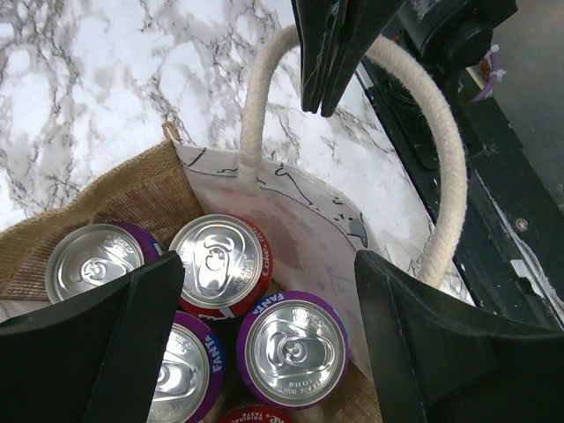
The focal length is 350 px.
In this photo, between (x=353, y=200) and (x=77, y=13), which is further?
(x=77, y=13)

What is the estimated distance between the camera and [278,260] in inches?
11.20

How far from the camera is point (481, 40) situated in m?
0.251

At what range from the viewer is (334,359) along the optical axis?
184 mm

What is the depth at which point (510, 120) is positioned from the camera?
1.201 feet

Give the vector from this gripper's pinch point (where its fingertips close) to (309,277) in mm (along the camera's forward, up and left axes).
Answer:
(119, -29, -26)

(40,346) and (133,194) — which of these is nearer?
(40,346)

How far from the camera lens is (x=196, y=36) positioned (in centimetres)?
37.9

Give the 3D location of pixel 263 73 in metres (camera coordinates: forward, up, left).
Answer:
(0.161, 0.066, 0.010)

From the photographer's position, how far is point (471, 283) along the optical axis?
318 mm

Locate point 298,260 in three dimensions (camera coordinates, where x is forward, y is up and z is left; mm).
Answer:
(265, -34, -10)

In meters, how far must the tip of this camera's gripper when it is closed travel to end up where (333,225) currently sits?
0.062

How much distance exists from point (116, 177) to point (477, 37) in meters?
0.259

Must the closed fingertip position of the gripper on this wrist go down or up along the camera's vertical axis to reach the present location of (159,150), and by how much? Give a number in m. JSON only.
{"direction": "up", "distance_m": 0.051}

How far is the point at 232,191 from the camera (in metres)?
0.212

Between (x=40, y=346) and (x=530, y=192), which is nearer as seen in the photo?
(x=40, y=346)

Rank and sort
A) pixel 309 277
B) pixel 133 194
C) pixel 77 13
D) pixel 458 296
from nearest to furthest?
1. pixel 133 194
2. pixel 309 277
3. pixel 458 296
4. pixel 77 13

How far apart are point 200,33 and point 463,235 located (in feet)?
1.146

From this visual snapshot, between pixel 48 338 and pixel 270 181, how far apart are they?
0.138 metres

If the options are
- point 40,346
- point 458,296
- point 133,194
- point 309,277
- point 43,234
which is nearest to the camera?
point 40,346

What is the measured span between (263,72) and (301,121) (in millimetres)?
200

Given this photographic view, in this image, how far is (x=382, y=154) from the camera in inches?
13.79

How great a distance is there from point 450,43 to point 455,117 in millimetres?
123

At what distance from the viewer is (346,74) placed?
0.454 feet

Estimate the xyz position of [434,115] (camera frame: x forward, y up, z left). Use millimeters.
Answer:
(149, 43, -64)

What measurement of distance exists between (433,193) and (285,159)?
0.495 feet

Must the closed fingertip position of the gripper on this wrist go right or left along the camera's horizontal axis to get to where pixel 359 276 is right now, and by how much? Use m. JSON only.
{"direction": "right", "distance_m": 0.038}
